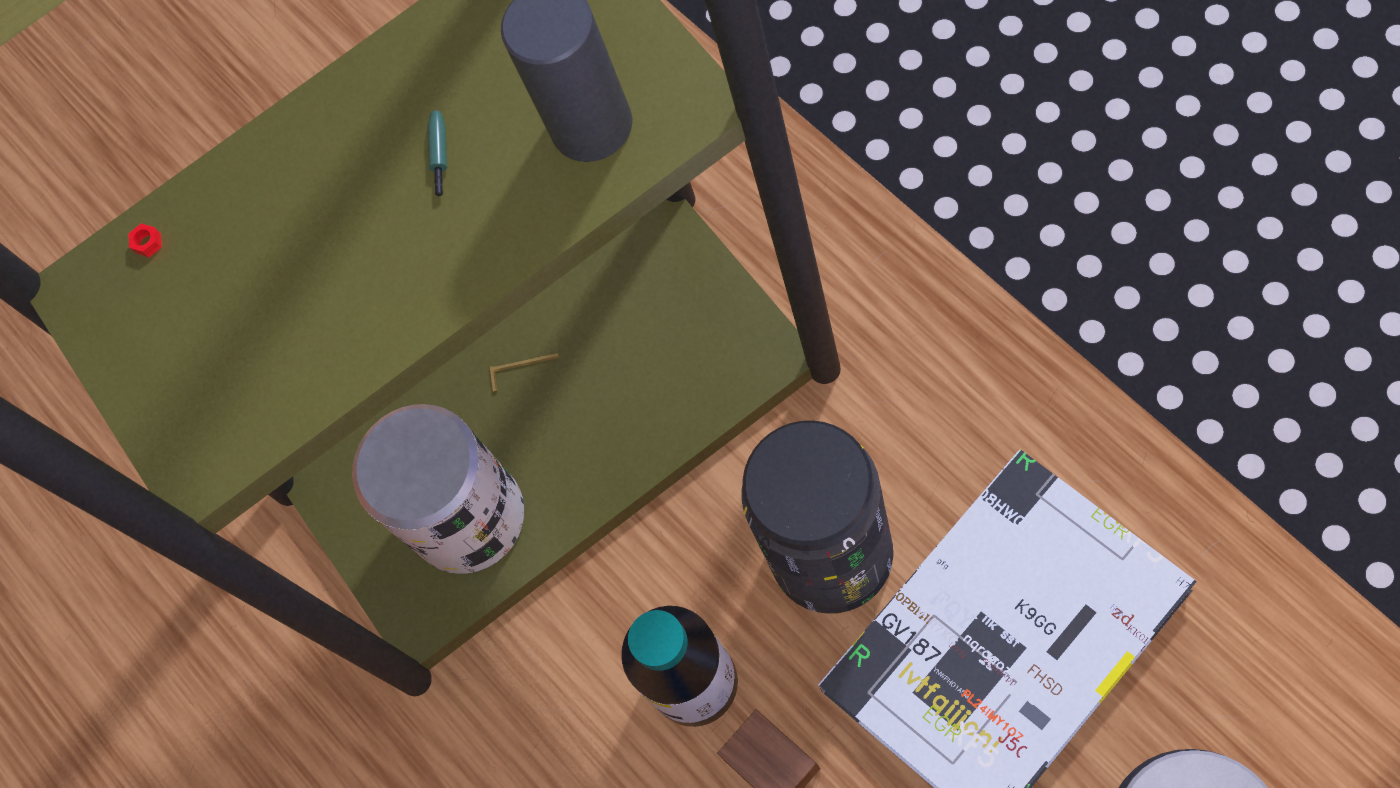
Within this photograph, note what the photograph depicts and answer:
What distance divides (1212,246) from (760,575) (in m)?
0.870

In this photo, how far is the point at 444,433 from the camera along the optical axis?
965 millimetres

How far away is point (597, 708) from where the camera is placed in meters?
1.027

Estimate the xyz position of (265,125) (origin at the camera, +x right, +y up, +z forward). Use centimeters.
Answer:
(-20.6, 12.7, 81.1)

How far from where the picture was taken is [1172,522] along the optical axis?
39.78 inches

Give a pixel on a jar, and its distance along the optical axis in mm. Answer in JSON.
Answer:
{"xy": [818, 516], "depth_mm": 888}

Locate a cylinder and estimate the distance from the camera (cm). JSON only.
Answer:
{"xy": [568, 76], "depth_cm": 70.8}

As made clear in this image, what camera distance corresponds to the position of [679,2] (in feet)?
6.294

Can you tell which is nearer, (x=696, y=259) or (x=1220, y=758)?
(x=1220, y=758)

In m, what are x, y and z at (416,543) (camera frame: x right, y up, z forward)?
(-0.163, -0.086, 0.984)

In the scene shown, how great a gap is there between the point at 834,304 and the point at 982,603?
0.220 meters

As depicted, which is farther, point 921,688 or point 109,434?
point 109,434

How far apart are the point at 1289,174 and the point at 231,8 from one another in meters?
1.058

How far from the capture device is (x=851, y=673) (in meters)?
0.987

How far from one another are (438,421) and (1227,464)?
0.940m

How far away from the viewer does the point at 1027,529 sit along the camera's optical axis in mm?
1000

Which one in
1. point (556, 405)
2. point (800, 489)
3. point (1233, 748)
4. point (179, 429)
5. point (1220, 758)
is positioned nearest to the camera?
point (179, 429)

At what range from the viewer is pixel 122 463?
44.68 inches

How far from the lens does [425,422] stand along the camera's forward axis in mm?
969
